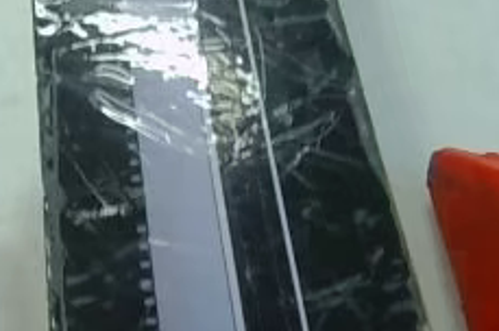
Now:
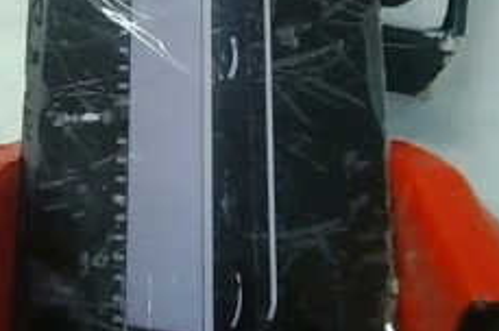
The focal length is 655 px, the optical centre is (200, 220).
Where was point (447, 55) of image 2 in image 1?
out of view
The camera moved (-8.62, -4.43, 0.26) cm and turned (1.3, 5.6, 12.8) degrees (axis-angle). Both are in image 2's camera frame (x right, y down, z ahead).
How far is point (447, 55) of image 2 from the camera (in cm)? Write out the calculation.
Match in image 1: out of view, so can't triangulate
Estimated depth ~ 14.0 cm
